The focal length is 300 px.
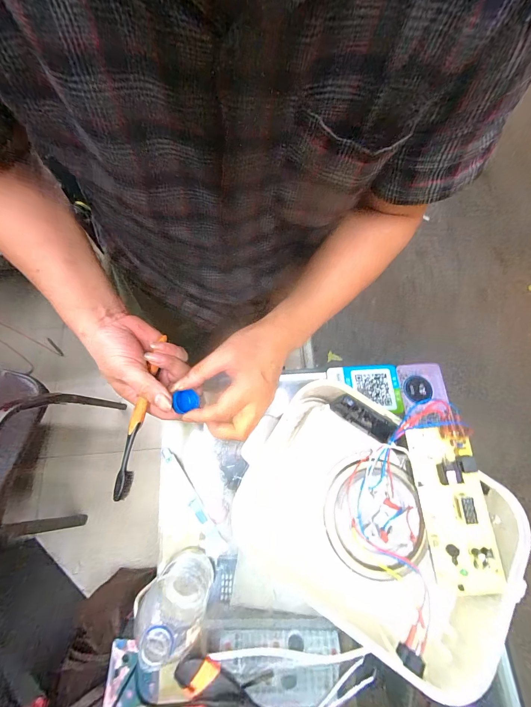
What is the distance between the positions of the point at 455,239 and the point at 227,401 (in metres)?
2.142

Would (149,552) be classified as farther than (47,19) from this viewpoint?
Yes

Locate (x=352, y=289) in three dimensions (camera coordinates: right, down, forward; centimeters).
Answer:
(10.9, -8.1, 37.4)

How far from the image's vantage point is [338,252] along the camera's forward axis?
36.5 centimetres

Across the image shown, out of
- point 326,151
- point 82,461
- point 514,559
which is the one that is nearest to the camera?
point 326,151

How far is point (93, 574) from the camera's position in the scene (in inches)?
45.37

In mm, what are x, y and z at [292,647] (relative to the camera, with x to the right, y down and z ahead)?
(46, 511, 515)

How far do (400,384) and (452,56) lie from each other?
435 mm

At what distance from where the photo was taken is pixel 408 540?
36.4 cm

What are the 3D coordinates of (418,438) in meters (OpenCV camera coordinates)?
(0.200, 0.111, 0.388)

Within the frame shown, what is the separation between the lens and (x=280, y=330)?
347 mm

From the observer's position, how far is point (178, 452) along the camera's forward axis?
1.549 ft

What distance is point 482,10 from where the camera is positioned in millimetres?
175

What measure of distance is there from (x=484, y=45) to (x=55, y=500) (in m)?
1.751

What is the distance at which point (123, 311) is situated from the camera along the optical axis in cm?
37.3

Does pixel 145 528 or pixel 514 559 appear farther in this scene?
pixel 145 528

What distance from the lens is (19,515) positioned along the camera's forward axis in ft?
4.065

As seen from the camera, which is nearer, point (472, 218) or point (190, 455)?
point (190, 455)

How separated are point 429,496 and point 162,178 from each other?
45.7 cm

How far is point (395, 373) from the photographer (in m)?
0.537

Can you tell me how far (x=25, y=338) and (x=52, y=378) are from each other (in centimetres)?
22.7

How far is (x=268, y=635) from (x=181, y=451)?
38.5cm

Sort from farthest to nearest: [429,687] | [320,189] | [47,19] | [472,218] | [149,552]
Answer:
1. [472,218]
2. [149,552]
3. [429,687]
4. [320,189]
5. [47,19]
